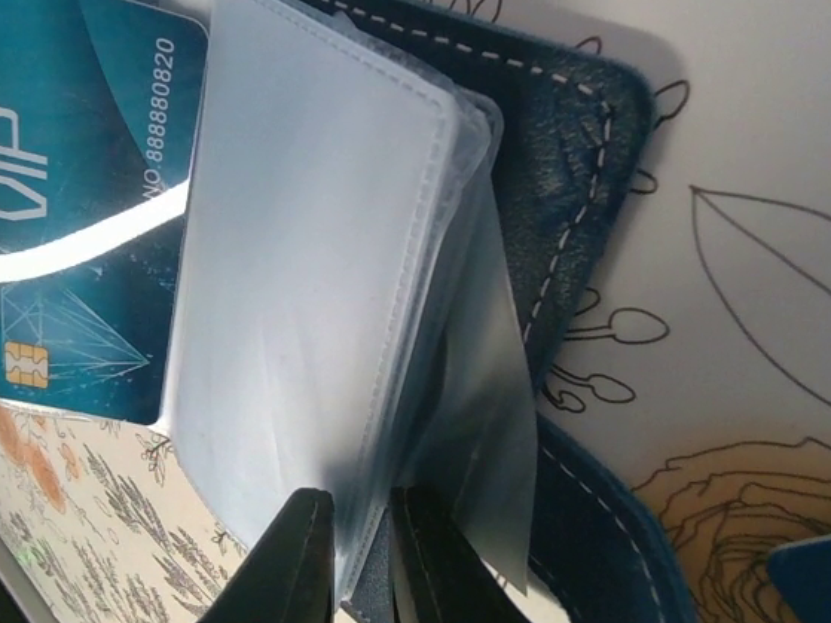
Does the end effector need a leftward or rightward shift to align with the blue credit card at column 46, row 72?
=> Left.
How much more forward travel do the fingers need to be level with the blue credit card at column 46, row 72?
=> 0.029 m.
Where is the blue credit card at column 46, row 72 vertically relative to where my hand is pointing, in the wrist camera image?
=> Up by 0.061 m.
